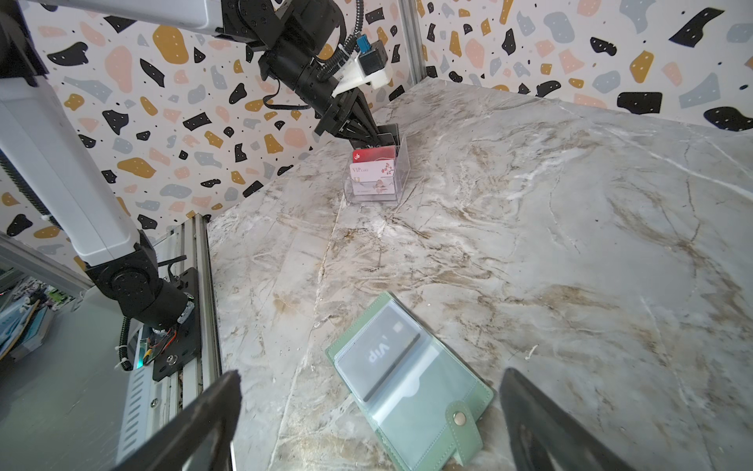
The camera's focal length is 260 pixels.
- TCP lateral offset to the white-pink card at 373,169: Right 0.009 metres.
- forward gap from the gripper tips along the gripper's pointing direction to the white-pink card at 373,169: 0.400 metres.
